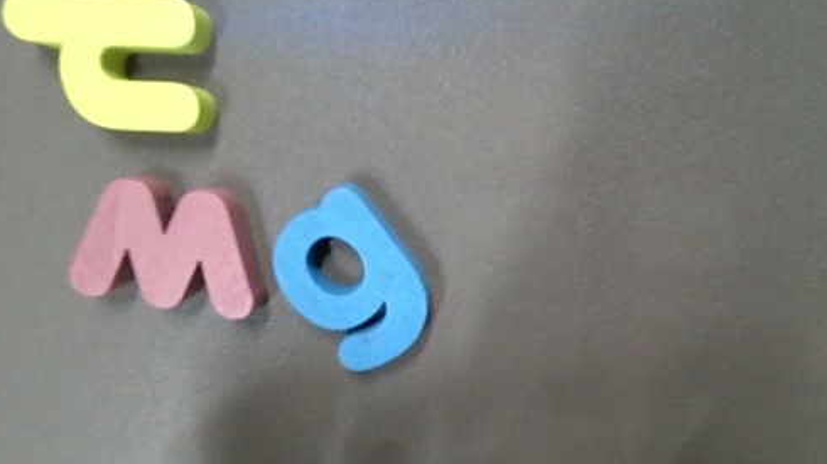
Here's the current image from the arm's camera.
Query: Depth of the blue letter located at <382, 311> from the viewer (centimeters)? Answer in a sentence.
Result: The camera sees the blue letter located at <382, 311> at a depth of 12.9 centimeters.
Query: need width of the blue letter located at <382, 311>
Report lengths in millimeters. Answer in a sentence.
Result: From the image, the width of the blue letter located at <382, 311> is estimated at 32 millimeters.
